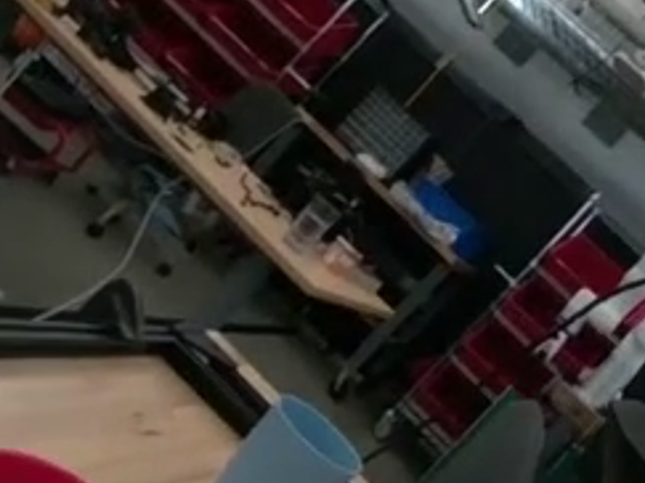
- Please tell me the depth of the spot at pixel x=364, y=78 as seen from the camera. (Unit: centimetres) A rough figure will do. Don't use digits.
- four hundred ninety-four centimetres
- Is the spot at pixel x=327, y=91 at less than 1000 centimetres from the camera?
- yes
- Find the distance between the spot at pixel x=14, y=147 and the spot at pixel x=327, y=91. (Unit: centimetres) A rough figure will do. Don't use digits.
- one hundred seventy-six centimetres
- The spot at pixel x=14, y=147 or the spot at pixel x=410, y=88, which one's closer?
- the spot at pixel x=14, y=147
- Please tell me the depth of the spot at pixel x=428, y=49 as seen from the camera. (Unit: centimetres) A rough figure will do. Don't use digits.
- four hundred ninety-two centimetres
